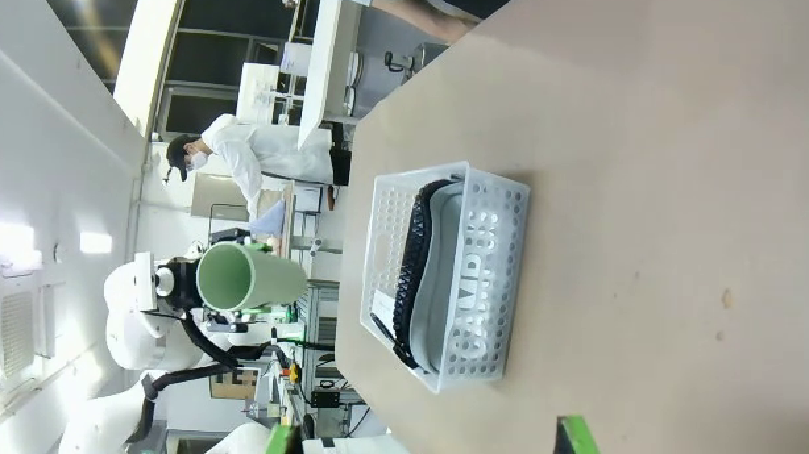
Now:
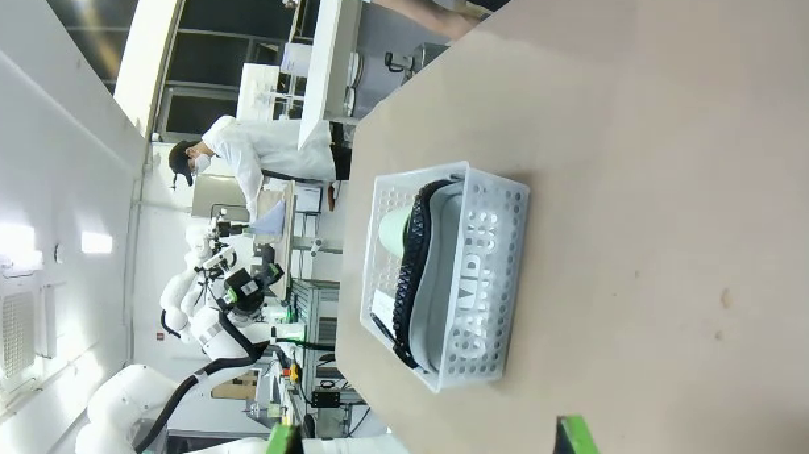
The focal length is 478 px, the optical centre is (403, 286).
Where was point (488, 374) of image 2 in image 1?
[488, 375]
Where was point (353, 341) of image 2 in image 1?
[353, 341]
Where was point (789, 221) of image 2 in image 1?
[790, 222]
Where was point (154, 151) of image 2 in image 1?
[154, 151]
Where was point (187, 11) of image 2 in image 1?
[187, 10]
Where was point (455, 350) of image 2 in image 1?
[455, 351]
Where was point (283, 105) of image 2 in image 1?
[283, 105]
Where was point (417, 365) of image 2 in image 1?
[417, 365]
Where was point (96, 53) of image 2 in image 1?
[96, 52]
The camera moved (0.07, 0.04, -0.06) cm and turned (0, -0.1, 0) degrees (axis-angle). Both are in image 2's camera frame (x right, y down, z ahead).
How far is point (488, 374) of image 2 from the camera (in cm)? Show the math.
In image 1: (488, 375)
Lens distortion: small
With the camera's turn undone = (488, 375) rotated by (0, 0.1, 0) degrees = (489, 375)
Disparity in x = 489 − 488 = 1 px, too small to triangulate
Depth by eye ≈ 46.0 cm
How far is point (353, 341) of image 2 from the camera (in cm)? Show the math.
In image 1: (353, 341)
Lens distortion: small
With the camera's turn undone = (353, 341) rotated by (0, 0.1, 0) degrees = (354, 341)
Disparity in x = 354 − 353 = 1 px, too small to triangulate
Depth by eye ≈ 99.7 cm
